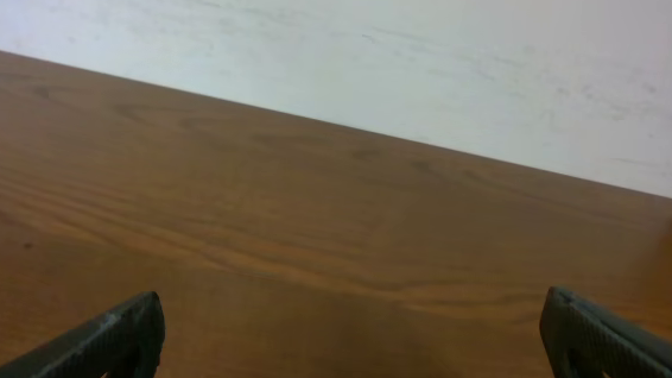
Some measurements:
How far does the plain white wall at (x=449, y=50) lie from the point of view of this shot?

Along the camera's viewing axis, the plain white wall at (x=449, y=50) is 51.9 cm out.

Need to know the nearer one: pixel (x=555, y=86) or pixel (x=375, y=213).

Of pixel (x=555, y=86) and pixel (x=375, y=213), nearest the camera position is pixel (x=375, y=213).

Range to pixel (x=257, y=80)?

From where the picture was taken, pixel (x=257, y=80) is about 56.7 cm away.

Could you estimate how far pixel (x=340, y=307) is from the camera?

In this image, the depth of pixel (x=340, y=307) is roughly 30.6 cm.

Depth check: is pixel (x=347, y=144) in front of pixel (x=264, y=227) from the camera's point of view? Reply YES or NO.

NO

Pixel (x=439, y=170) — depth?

Along the camera's viewing axis, pixel (x=439, y=170) is 53.4 cm out.

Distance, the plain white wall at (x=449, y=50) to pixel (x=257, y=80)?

In the real scene, the plain white wall at (x=449, y=50) and pixel (x=257, y=80) are separated by 27.8 cm, point to point.

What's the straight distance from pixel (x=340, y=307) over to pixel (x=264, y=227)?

The real-world distance between pixel (x=340, y=307) and pixel (x=264, y=227) is approximately 11.0 cm.

